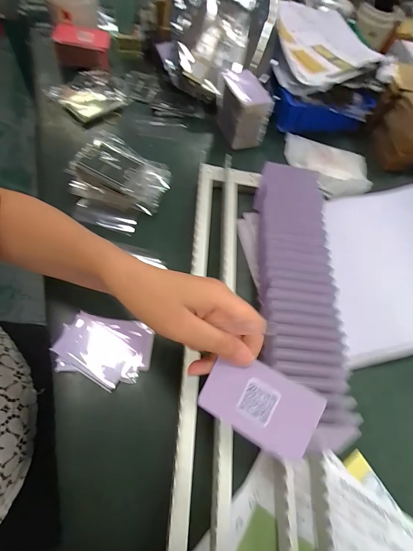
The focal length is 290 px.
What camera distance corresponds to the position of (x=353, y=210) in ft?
1.553

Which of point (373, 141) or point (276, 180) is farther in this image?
point (373, 141)

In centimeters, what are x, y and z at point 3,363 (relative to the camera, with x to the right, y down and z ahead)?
(-28.3, 12.2, 40.4)

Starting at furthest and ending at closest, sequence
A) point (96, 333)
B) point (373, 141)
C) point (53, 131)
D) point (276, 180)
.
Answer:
1. point (373, 141)
2. point (53, 131)
3. point (276, 180)
4. point (96, 333)

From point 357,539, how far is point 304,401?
0.763 ft

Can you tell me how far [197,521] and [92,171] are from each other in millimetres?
446

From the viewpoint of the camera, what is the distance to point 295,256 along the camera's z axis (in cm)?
46.9

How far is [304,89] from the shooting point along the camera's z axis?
21.61 inches

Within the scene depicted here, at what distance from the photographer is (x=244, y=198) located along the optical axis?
1.667ft

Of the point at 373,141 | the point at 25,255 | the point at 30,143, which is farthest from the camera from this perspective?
the point at 30,143

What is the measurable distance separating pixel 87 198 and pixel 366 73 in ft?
1.850

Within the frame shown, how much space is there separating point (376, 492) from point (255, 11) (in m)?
0.807

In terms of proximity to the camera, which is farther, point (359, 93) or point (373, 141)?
point (373, 141)

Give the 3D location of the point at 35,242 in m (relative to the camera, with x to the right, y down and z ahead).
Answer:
(-0.180, -0.035, 0.306)

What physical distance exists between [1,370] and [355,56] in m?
0.921

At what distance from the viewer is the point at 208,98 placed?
1.889ft

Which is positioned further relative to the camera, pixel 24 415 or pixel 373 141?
pixel 373 141

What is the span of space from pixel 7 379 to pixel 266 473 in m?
0.355

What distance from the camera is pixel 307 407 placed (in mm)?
214

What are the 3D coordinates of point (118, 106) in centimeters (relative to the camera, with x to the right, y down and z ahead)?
(-16.6, -31.8, 54.5)

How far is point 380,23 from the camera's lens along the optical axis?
0.714m

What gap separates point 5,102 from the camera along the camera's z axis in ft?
5.078

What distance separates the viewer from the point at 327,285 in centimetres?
44.2
